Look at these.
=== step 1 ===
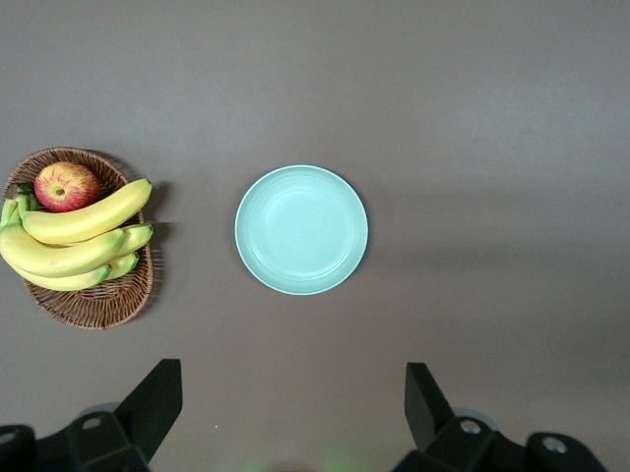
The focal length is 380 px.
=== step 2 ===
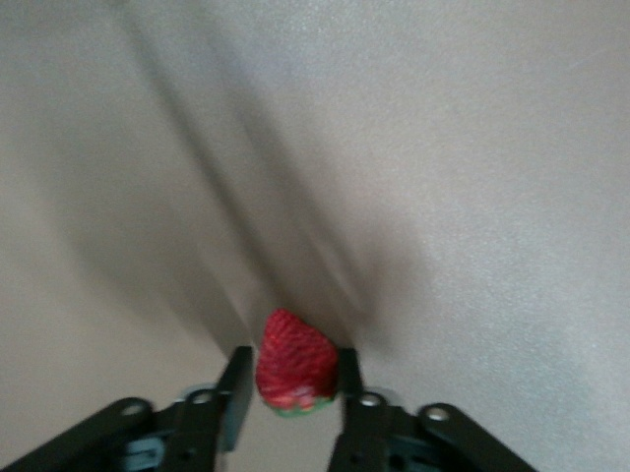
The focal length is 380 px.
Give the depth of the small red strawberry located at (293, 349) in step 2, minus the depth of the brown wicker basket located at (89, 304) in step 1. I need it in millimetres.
-473

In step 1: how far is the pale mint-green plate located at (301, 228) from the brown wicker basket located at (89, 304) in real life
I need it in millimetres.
365

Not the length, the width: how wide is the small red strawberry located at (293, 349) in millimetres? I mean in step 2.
29

